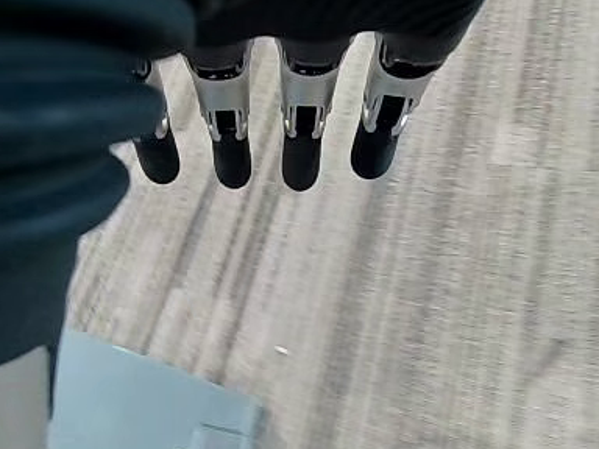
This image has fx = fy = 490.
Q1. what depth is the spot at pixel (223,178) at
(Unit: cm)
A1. About 18.8cm from the camera.

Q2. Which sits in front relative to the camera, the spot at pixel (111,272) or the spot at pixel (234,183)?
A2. The spot at pixel (234,183), by the look of it.

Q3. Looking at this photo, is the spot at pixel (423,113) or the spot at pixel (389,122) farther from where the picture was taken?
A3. The spot at pixel (423,113) is deeper.

